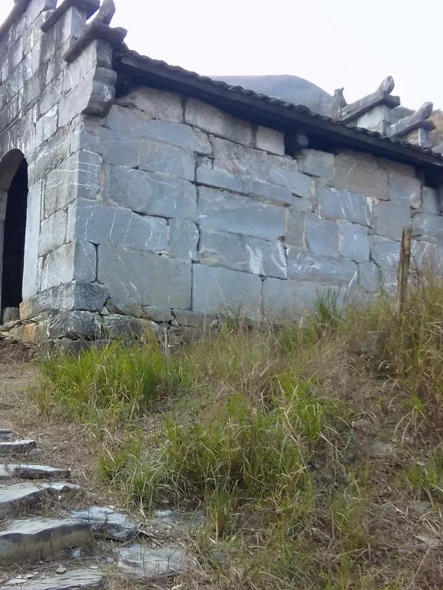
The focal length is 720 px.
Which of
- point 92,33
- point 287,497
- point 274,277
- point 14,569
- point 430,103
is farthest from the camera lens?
point 430,103

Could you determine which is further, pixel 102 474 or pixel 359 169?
pixel 359 169

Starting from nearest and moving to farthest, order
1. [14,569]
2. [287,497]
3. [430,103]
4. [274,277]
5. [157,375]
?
[14,569]
[287,497]
[157,375]
[274,277]
[430,103]

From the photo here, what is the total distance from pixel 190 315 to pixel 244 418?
327 cm

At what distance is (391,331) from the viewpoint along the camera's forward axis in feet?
15.1

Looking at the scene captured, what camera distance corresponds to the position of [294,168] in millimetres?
7989

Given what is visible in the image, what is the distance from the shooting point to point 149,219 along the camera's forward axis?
267 inches

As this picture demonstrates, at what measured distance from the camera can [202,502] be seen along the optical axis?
11.1 ft

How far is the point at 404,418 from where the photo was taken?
3.94m

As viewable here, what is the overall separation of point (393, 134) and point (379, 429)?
6364 millimetres

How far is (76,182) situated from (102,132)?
59 centimetres

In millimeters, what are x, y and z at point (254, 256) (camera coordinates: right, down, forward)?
(340, -400, 7466)

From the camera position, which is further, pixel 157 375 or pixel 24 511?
pixel 157 375

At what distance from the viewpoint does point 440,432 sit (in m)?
3.82

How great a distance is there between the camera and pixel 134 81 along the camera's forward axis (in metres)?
6.93

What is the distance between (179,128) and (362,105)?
3653 millimetres

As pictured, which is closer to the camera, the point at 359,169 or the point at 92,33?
the point at 92,33

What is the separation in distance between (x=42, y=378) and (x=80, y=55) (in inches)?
131

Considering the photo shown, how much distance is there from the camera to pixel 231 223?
7.36m

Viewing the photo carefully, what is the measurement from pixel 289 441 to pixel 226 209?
410cm

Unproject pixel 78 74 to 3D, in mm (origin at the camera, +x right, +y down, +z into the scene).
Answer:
(-1351, -2084, 6785)

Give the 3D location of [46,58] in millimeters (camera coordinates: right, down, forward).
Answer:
(-1848, -2498, 7559)

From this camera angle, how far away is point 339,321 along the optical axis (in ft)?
17.2
